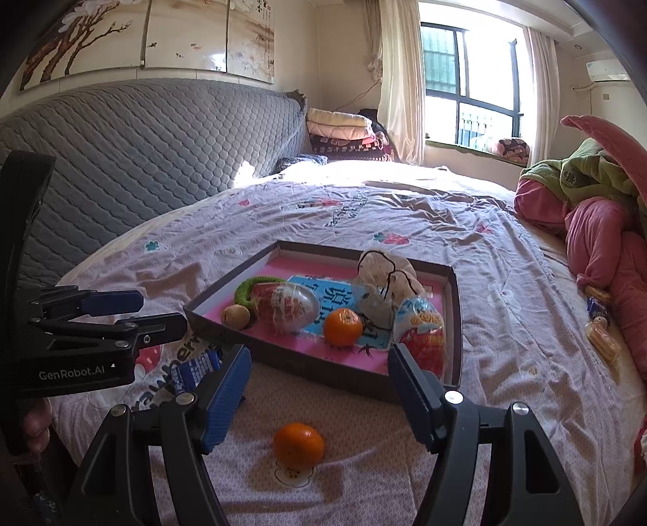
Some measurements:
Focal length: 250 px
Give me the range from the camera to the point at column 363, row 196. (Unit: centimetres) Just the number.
74
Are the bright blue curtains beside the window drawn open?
Open, but they're cream, not blue.
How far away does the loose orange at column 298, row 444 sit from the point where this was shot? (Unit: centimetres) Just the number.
15
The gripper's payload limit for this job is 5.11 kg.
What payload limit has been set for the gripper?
The gripper's payload limit is 5.11 kg.
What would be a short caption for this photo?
Gripper facing a tray of items on a bed
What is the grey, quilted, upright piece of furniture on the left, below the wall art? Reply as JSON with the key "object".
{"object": "headboard"}
